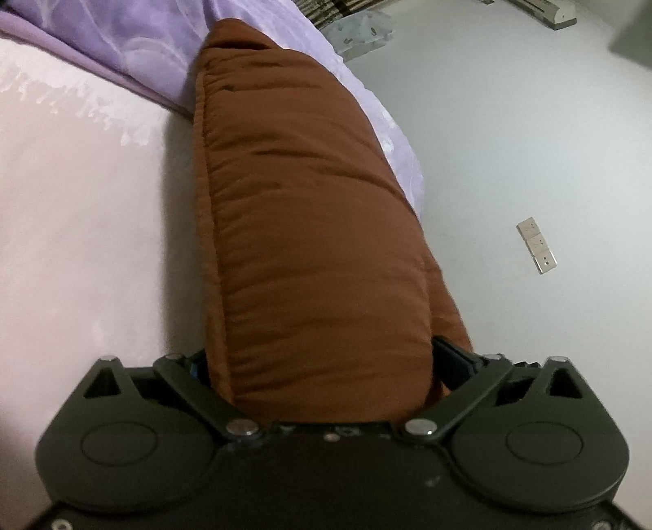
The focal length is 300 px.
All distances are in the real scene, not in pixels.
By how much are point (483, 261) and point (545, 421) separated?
135.4 centimetres

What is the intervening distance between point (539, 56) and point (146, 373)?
2144 mm

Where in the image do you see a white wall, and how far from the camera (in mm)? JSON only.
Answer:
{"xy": [529, 143], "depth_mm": 1196}

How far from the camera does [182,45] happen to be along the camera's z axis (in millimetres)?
170

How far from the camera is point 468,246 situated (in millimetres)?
1291

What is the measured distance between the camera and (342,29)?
1.56 m

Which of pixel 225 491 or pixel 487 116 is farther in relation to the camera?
pixel 487 116

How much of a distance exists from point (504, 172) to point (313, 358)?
1.49 meters

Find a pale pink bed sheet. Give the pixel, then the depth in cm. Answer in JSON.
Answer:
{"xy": [82, 228], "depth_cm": 10.3}

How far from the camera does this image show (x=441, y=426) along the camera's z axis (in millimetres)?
62

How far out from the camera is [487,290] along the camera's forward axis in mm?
1234

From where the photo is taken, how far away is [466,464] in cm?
4.8

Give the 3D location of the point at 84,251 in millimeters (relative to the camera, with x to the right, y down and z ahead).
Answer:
(-111, -7, 101)

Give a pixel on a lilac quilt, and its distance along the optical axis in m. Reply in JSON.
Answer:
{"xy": [135, 45], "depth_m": 0.139}

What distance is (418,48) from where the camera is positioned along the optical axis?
1540mm

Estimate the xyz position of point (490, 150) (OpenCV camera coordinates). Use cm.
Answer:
(77.6, -57.8, 128.6)

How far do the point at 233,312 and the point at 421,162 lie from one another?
5.003 ft

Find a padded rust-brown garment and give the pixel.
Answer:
(310,228)

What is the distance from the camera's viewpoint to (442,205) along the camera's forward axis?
4.480 ft

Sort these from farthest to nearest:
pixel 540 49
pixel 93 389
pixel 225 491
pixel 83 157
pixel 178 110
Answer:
pixel 540 49 → pixel 178 110 → pixel 83 157 → pixel 93 389 → pixel 225 491

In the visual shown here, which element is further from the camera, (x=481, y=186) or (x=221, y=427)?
(x=481, y=186)
